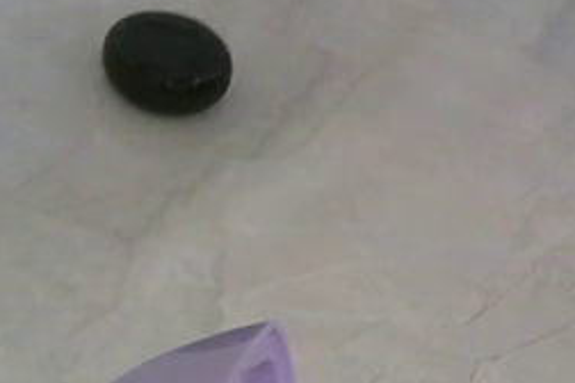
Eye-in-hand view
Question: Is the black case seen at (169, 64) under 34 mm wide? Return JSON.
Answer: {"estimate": false}

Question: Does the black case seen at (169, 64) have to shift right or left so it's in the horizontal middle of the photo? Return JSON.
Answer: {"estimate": "right"}

